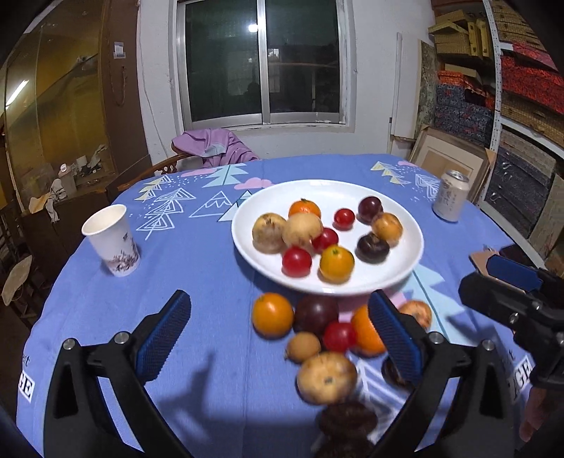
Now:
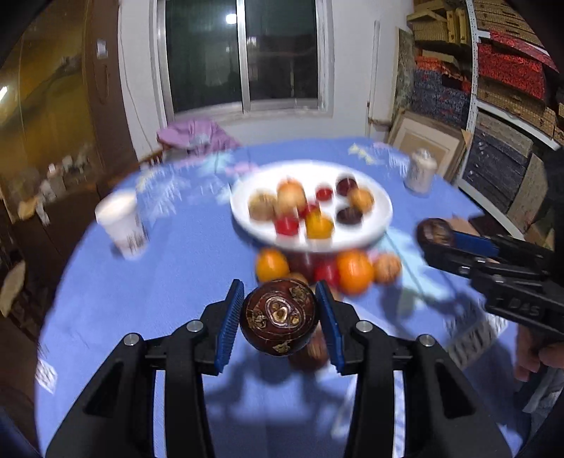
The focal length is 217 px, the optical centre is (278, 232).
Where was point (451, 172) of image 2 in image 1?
[474, 194]
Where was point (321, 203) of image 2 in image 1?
[340, 233]
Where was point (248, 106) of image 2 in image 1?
[268, 118]
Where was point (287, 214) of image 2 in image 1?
[298, 246]
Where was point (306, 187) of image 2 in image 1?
[323, 214]
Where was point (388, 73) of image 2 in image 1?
[411, 87]
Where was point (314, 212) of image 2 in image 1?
[331, 245]
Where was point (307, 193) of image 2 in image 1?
[325, 221]
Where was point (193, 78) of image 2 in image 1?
[212, 86]
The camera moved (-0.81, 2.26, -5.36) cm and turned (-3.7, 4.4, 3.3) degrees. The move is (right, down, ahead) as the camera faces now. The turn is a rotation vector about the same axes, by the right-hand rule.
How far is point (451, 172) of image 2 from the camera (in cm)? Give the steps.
Match in image 1: (474, 194)
Lens distortion: too large to triangulate
Estimated depth ≈ 92.6 cm
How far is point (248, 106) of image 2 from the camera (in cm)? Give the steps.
Match in image 1: (268, 118)
Lens distortion: too large to triangulate
Estimated depth ≈ 130.8 cm
